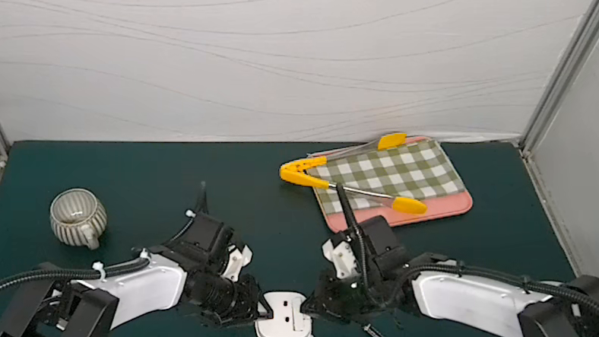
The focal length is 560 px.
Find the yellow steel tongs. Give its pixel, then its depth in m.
(293, 171), 1.153 m
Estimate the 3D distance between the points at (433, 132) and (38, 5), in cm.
86.7
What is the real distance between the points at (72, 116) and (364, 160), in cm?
63.7
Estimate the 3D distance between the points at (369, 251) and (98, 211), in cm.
51.9
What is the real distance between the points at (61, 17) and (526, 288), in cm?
88.6
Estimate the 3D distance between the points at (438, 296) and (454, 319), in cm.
3.7
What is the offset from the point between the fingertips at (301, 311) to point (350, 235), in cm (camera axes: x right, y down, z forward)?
5.5, -13.8, -14.5
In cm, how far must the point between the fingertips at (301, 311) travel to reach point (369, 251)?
21.5
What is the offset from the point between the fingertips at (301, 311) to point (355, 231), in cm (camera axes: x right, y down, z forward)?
6.1, -14.4, -15.1
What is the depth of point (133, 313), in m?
0.616
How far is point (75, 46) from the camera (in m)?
1.063
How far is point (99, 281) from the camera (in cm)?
56.8
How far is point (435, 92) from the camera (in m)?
1.188
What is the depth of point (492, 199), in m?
1.150
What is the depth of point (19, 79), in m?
1.134
